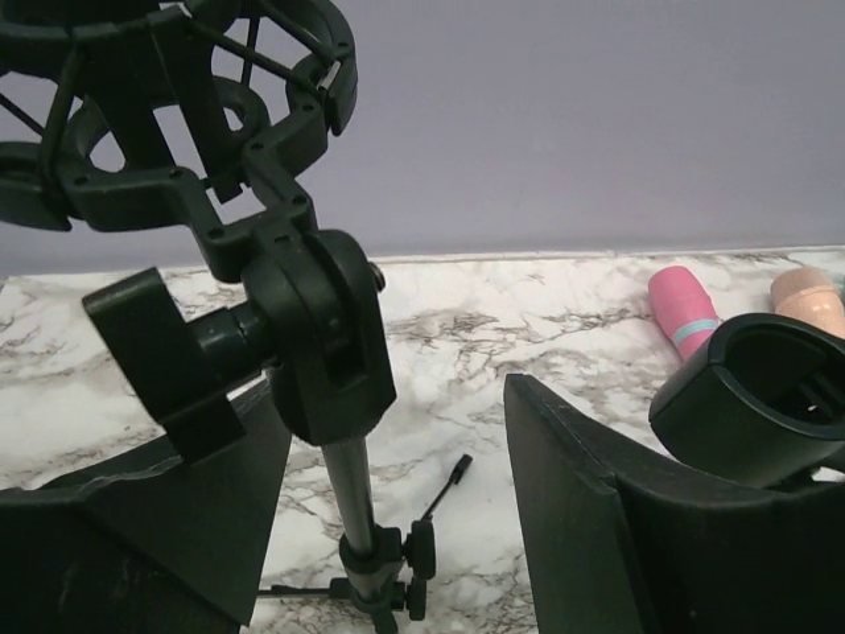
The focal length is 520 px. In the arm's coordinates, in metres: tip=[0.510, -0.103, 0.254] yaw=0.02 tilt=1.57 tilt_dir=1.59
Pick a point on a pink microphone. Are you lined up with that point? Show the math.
Pink microphone: pixel (681, 307)
Where the gripper would land, going straight down: (395, 587)
Offset right in the image ≈ 0.230 m
Offset up in the image ≈ 0.205 m
Image right, in the arm's axes = (cos(yaw), sin(yaw)) = (cos(0.02), sin(0.02)) = (1.000, 0.020)
Image up, in the arm's axes = (-sin(yaw), cos(yaw)) = (-0.020, 1.000)
Move = offset right · image right + offset up · image up = 0.230 · (1.000, 0.020) + 0.205 · (-0.020, 1.000) = (0.226, 0.210) m
Goal = tip + move = (0.510, -0.103) + (0.226, 0.210) = (0.736, 0.107) m
Distance to move = √(0.226² + 0.210²) = 0.309 m
Lined up (within 0.02 m)? 0.309 ≥ 0.02, so no
